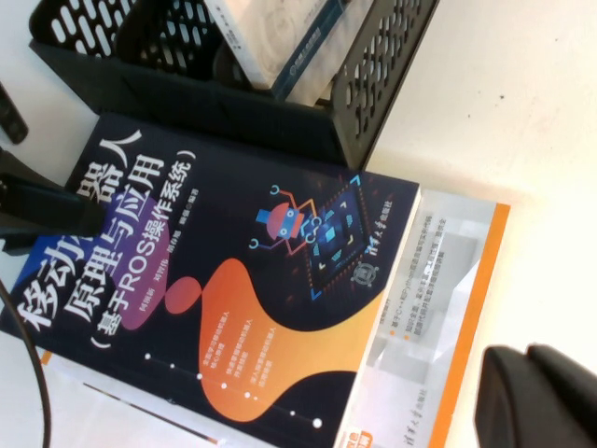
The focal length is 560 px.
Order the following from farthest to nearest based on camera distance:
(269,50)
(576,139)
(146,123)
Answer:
1. (146,123)
2. (576,139)
3. (269,50)

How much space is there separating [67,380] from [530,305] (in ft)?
1.05

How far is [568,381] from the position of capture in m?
0.10

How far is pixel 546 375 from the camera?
0.328ft

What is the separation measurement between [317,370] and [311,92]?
18.1 cm

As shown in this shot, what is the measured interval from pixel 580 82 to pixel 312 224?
0.703 feet

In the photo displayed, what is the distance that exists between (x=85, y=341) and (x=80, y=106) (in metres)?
0.24

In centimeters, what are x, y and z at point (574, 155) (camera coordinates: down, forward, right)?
(-5.4, 37.8, 18.4)

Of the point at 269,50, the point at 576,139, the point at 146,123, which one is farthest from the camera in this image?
the point at 146,123

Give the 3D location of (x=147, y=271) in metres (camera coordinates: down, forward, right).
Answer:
(0.023, 0.387, -0.101)

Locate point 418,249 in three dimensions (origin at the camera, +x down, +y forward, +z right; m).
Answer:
(0.008, 0.351, 0.076)

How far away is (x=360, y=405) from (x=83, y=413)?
0.656ft

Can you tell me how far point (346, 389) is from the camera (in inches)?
12.78

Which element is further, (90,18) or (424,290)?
(90,18)

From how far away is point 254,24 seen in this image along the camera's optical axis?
0.31 m

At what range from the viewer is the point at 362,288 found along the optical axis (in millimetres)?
346

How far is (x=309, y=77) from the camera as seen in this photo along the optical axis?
0.37 metres

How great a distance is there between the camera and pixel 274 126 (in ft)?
1.17

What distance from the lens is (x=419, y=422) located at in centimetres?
31.5

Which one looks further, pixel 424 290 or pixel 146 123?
pixel 146 123

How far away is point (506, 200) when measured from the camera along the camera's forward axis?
0.38 metres

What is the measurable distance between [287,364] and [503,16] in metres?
0.31

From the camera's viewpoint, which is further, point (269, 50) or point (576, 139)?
point (576, 139)
